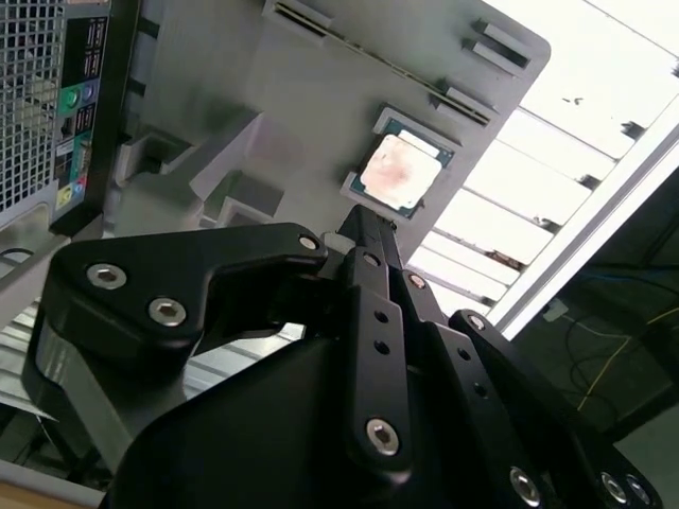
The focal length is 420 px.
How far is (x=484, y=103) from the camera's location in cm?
26.1

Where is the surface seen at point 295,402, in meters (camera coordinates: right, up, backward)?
(-0.007, -0.026, -0.073)

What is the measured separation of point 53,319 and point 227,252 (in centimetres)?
3.6

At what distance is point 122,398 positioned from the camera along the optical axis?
0.07m

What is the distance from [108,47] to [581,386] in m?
1.74

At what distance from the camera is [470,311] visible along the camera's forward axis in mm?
126

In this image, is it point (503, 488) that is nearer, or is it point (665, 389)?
point (503, 488)

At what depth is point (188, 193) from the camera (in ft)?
0.56

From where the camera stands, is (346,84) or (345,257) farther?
(346,84)

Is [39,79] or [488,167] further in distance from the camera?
[488,167]

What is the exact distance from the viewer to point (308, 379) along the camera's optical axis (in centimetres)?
7.9

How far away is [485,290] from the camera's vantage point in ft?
1.13

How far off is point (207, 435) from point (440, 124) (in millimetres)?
251

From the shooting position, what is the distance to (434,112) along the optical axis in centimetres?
26.8

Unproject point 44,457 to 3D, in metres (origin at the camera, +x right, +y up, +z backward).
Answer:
(-1.413, -0.992, -1.997)

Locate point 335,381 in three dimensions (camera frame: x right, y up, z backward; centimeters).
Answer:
(0.0, -2.4, -7.9)

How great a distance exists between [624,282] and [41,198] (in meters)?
1.44

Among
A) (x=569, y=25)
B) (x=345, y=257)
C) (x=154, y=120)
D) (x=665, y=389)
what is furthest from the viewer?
(x=665, y=389)

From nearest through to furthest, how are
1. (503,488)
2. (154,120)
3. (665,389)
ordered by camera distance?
(503,488) → (154,120) → (665,389)

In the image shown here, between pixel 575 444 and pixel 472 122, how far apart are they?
20.1 cm

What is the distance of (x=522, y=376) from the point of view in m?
0.10

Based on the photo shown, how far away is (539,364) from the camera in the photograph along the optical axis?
4.815 feet

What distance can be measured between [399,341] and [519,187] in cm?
24.5
